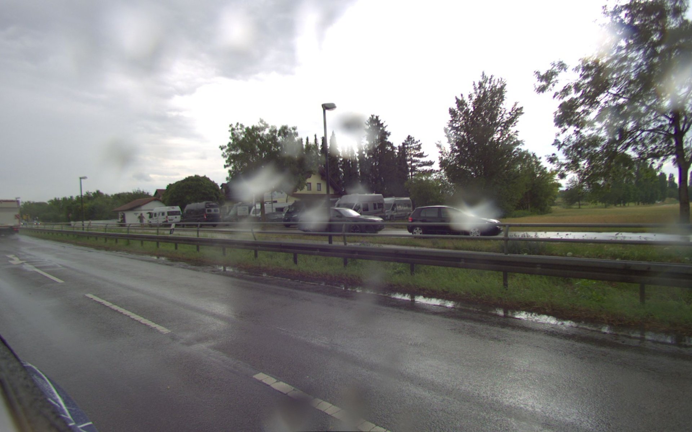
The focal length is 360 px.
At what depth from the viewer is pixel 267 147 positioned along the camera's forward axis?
33.1 meters

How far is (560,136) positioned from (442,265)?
19.0m

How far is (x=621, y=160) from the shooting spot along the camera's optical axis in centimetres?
1824

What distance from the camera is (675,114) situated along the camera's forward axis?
17.2 metres

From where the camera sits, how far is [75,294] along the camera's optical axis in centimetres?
727

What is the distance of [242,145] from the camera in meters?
32.3

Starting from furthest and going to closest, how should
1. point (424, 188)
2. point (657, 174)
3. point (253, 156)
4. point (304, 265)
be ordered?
point (424, 188) > point (253, 156) > point (657, 174) > point (304, 265)

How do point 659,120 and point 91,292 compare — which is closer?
point 91,292

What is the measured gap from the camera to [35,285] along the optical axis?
326 inches

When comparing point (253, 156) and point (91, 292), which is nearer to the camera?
point (91, 292)

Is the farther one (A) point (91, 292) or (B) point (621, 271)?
(A) point (91, 292)

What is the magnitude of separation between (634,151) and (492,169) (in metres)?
12.2

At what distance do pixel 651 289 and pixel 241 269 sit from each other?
942 cm

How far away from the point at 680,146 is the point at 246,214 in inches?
1379

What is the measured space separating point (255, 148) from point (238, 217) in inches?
651

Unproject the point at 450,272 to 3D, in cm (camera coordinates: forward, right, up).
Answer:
(842, 257, -131)

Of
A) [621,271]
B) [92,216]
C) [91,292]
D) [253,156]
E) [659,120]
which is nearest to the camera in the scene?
[621,271]

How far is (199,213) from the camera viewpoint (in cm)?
4040

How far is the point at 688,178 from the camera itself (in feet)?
55.2

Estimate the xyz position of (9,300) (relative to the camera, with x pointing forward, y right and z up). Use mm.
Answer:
(6807, -6273, -1578)

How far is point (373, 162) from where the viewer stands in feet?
203

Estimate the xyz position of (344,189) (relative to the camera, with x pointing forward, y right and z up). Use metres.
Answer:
(63.80, 0.73, 4.41)

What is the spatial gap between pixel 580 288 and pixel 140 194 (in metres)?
77.9
